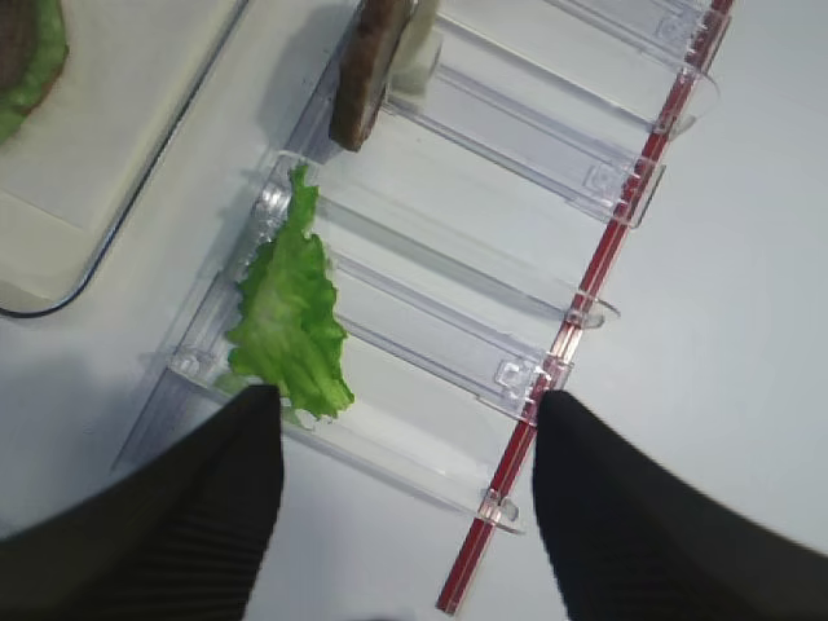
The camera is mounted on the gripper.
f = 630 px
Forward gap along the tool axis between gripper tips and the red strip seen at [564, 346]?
Roughly 0.197 m ahead of the tips.

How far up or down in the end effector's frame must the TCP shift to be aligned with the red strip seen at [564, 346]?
The gripper should go 0.083 m down.

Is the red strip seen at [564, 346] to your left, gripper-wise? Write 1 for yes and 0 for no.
0

